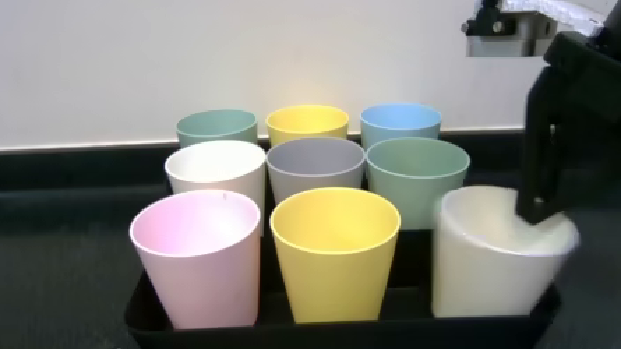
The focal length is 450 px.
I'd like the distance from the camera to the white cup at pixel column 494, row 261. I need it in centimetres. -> Roughly 24 centimetres.
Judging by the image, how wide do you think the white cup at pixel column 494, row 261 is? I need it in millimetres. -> Roughly 75 millimetres.
